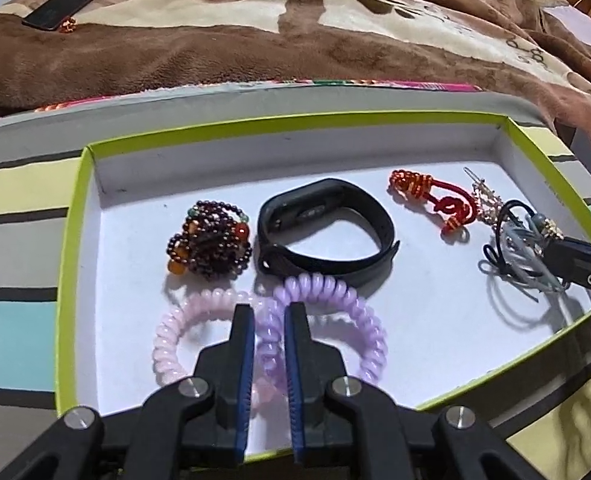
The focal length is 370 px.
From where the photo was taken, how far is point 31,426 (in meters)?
0.106

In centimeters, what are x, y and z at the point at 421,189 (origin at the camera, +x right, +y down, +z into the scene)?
(7.0, -2.7, 19.6)

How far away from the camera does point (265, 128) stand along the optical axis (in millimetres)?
190

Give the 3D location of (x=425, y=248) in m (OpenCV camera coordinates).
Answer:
(0.067, 0.005, 0.184)

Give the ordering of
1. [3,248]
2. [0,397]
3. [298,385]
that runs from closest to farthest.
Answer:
[298,385]
[0,397]
[3,248]

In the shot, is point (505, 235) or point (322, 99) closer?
point (505, 235)

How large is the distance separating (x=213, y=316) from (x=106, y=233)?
7.4 centimetres

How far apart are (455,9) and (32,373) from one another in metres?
1.063

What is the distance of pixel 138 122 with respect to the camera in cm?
22.5

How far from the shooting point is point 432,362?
5.74 inches

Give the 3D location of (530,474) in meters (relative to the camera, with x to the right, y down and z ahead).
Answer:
(0.044, 0.043, 0.047)

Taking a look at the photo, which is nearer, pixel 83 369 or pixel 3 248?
pixel 83 369

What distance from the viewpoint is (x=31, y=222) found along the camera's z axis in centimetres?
16.6

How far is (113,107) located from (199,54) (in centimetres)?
21.6

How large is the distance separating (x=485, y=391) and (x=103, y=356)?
162mm

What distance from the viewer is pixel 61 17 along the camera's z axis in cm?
48.3

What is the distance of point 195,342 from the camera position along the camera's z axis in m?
0.141

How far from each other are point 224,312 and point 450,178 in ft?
0.542

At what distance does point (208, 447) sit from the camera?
0.062 metres

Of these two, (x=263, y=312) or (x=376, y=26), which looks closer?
(x=263, y=312)

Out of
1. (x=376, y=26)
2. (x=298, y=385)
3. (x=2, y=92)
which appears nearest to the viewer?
(x=298, y=385)

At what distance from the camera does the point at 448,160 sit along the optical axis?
0.236 metres

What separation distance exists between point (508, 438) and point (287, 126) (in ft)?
0.625
